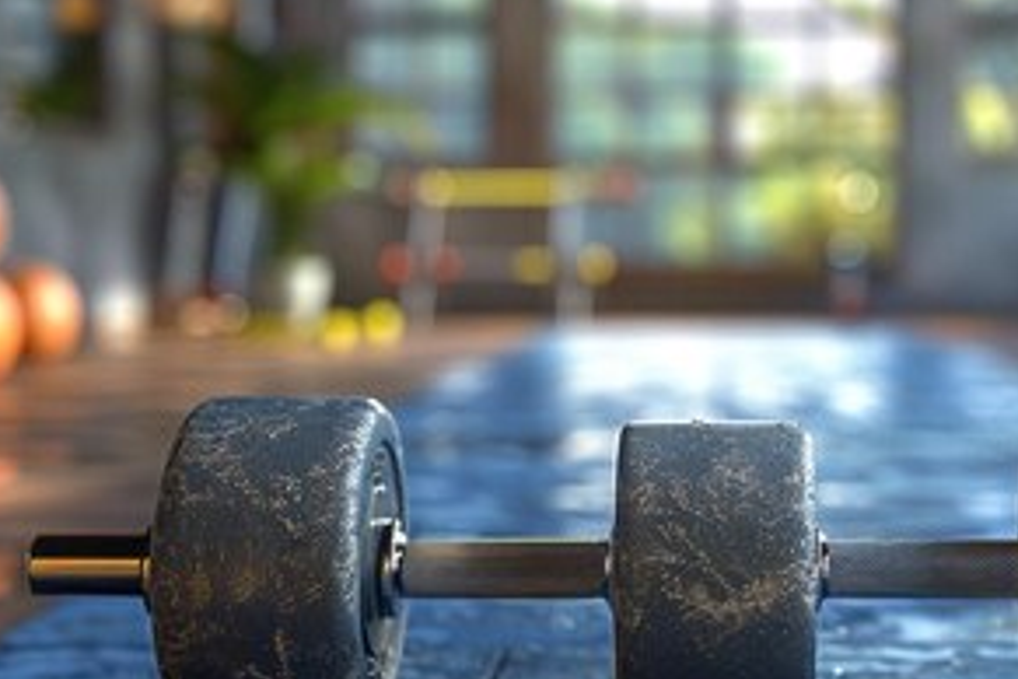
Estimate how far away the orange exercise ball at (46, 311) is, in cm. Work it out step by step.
Endpoints: (40, 260), (59, 359)
Actual span ≈ 33.4 cm
Span in pixels = sqrt((59 - 40)^2 + (359 - 260)^2) = 101 px
Focal length ≈ 2220 px
Distance from the camera = focal length * actual span / span in pixels = 2220 * 33.4 / 101 = 734.1 cm
